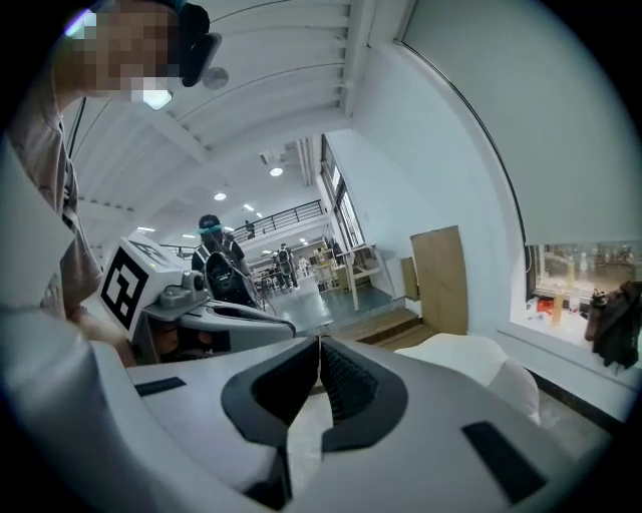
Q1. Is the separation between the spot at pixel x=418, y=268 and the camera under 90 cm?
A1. no

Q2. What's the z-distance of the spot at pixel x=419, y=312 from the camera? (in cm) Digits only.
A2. 146.1

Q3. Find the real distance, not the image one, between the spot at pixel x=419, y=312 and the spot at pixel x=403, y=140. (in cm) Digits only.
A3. 170.4

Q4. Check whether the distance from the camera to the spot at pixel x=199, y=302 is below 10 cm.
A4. no

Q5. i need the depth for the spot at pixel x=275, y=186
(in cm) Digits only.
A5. 539.5

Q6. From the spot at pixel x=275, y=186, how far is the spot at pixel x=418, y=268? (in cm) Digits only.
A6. 569.3

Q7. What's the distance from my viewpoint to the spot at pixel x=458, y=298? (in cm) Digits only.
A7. 91.6

